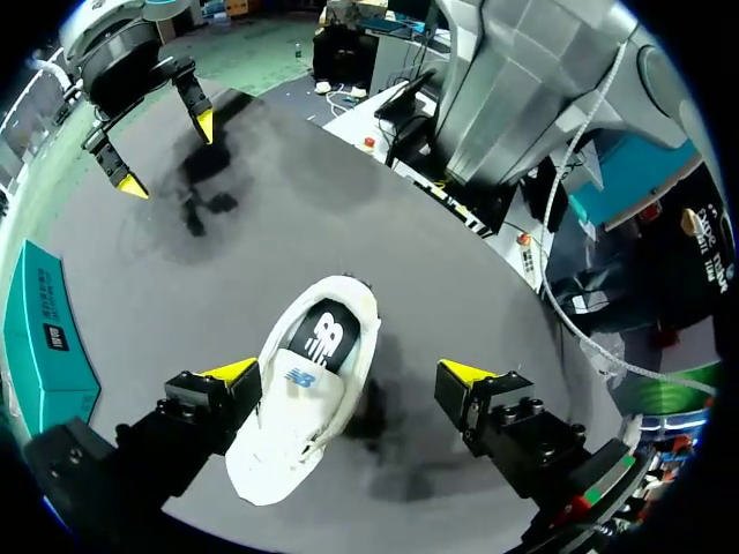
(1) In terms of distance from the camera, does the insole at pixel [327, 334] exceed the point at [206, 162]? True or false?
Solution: false
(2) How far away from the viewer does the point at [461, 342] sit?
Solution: 29.7 centimetres
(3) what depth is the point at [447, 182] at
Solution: 66.1 centimetres
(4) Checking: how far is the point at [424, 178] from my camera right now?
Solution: 65.0 centimetres
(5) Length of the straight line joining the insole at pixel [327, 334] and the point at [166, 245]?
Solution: 28.4 centimetres
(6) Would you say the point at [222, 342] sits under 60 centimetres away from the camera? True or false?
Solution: true
